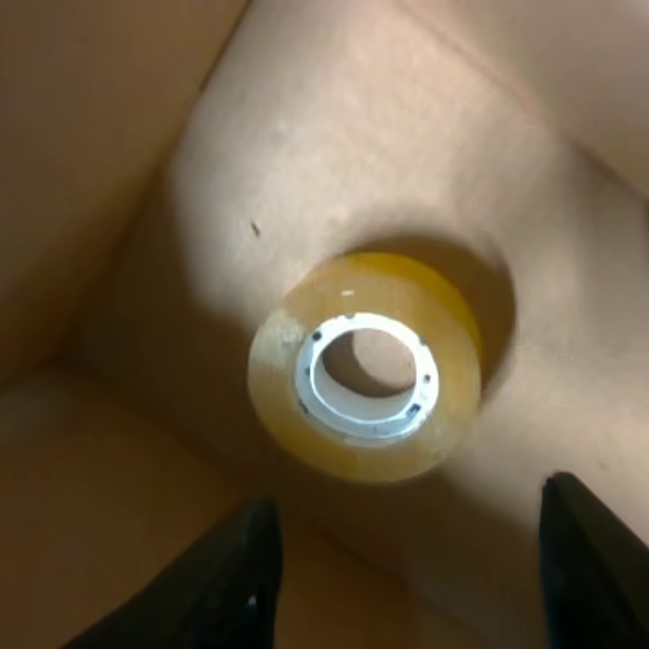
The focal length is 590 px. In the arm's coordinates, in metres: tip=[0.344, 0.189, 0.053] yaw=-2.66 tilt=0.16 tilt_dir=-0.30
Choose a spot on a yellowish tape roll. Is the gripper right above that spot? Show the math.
Yellowish tape roll: pixel (363, 368)
Going straight down, the gripper lands at: (419, 402)
Gap right in the picture ≈ -0.017 m
Gap up in the picture ≈ 0.002 m
Picture right, in the arm's axes = (cos(yaw), sin(yaw)) = (cos(-2.66), sin(-2.66)) = (-0.886, -0.463)
Picture up, in the arm's axes = (-sin(yaw), cos(yaw)) = (0.463, -0.886)
Move = gap right · picture right + gap up · picture up = -0.017 · (-0.886, -0.463) + 0.002 · (0.463, -0.886) = (0.016, 0.006) m
New position = tip + move = (0.344, 0.189) + (0.016, 0.006) = (0.360, 0.195) m
Length of the move = √(0.016² + 0.006²) = 0.017 m
Lined up (within 0.02 m)? 0.017 < 0.02, so yes
